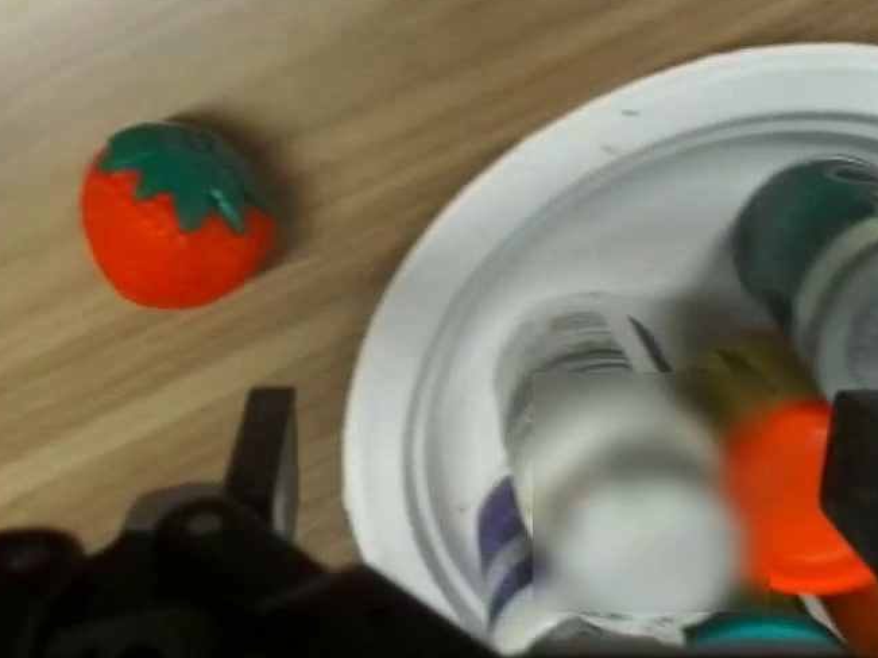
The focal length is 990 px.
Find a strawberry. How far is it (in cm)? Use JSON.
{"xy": [178, 223], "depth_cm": 22.0}
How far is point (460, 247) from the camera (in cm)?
24.4
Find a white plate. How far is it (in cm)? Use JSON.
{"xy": [598, 212], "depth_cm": 25.7}
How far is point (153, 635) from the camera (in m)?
0.11
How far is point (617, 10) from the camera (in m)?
0.24
